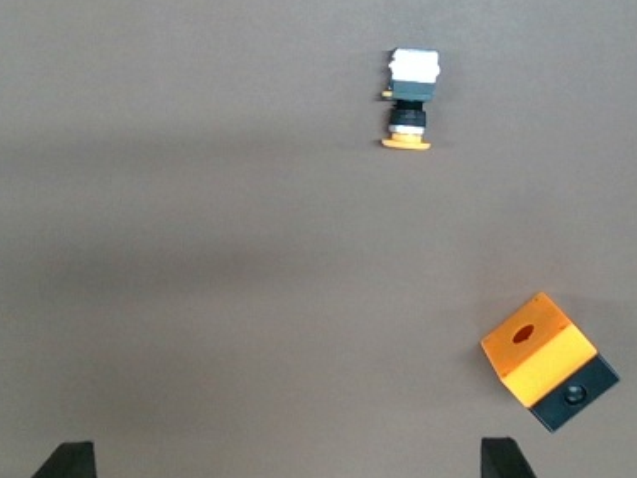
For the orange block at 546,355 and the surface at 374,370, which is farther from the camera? Probably the surface at 374,370.
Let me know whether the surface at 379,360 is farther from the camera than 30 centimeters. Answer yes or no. yes
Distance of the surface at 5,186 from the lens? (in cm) 54.9 centimeters from the camera.
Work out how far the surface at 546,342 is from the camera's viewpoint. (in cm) Maybe 50.5 centimeters.
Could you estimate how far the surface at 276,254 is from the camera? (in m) Looks like 0.562 meters.
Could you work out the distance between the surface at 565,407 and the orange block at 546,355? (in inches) Around 1.9 inches.
